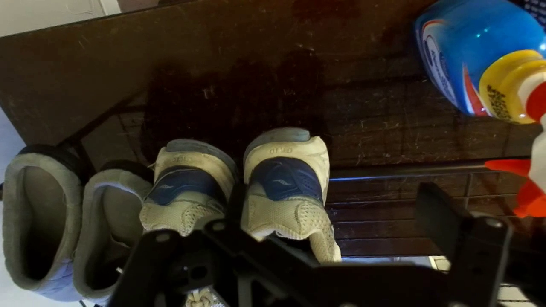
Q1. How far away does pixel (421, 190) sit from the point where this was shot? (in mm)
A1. About 156 millimeters

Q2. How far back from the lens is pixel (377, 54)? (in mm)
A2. About 407 millimeters

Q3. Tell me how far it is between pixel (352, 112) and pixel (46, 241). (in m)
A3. About 0.435 meters

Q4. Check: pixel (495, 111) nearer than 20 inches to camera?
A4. Yep

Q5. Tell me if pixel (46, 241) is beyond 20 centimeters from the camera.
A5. Yep

